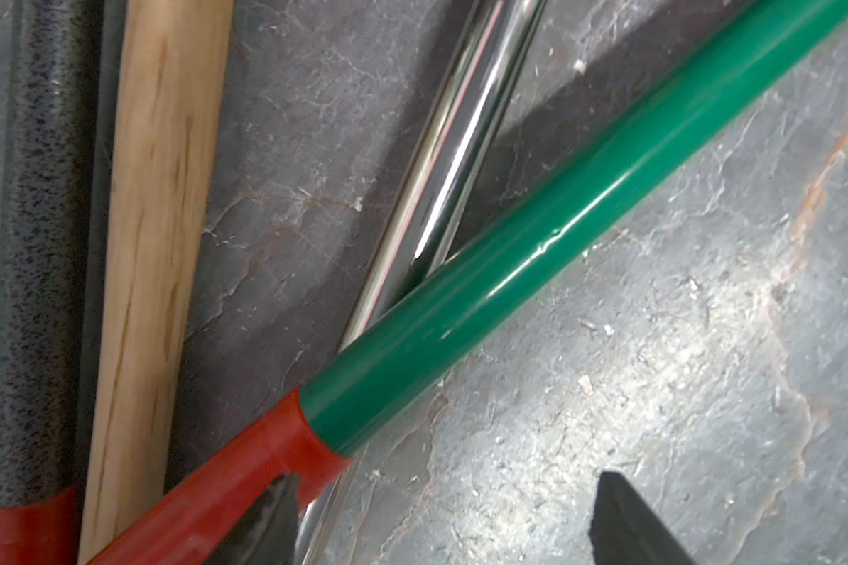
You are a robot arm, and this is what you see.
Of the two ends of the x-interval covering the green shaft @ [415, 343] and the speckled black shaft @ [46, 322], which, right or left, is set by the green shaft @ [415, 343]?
right
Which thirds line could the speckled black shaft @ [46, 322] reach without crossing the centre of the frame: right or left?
left
